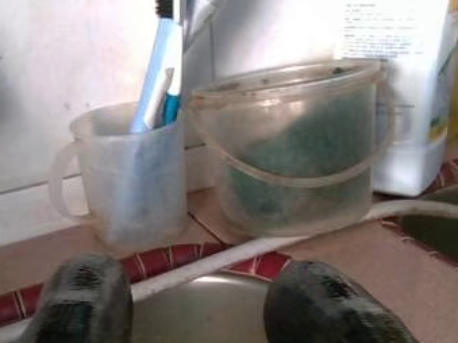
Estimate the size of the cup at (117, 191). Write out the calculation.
Actual size ≈ 9.1 cm
Edge pixels: (112, 105), (121, 247)
Apparent size = √((121 - 112)² + (247 - 105)²) = 142 px
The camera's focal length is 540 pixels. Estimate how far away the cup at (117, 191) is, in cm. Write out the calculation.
Depth = focal length × actual size / apparent size = 540 × 9.1 / 142 = 34.6 cm
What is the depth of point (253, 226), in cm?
32.5
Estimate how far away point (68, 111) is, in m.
0.354
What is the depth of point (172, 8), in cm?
26.3
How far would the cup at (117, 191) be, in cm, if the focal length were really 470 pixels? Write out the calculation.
Depth = focal length × actual size / apparent size = 470 × 9.1 / 142 = 30.1 cm
